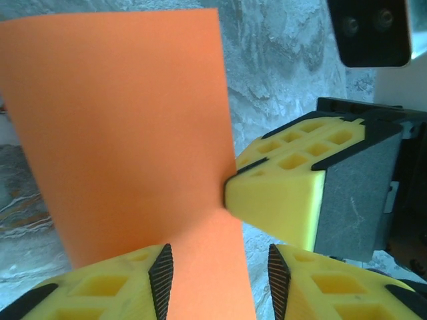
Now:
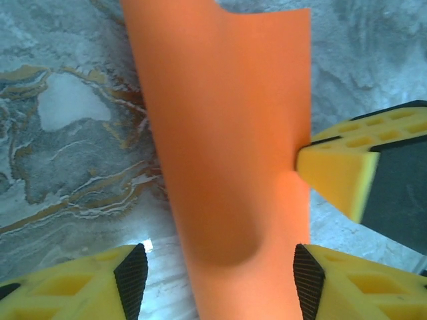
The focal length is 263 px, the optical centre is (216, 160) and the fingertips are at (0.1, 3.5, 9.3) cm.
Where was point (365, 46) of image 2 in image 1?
[258, 65]
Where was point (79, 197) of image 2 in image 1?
[3, 218]
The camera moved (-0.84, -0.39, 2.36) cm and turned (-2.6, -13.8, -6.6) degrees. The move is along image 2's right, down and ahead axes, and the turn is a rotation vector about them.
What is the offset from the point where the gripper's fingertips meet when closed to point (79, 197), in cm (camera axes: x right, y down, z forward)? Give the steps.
Same point in image 1: (3, 218)
Lens distortion: small
Corrected for the turn = (3, 218) rotated by (2.6, 13.8, 6.6) degrees = (89, 180)
Shift in y = 180 - 197 = -17 px
Pixels from centre = 180 - 160 = 20 px
Depth = (focal length * move down - pixels from centre * move ahead) / shift = (263 * (-0.39) - 20 * 2.36) / (-17) = (-102.57 - 47.2) / (-17) = -149.77 / (-17) = 8.8 cm
Right of the camera = (x - centre x) * depth / focal length = (79 - 216) * 8.8 / 263 = -4.6 cm
Down from the camera = (y - centre y) * depth / focal length = (197 - 160) * 8.8 / 263 = 1.2 cm
Offset = (right, down, depth) - fingertips = (-4.6, 1.2, 8.8) - (0.1, 3.5, 9.3) = (-4.7, -2.3, -0.5) cm
Between the fingers? no
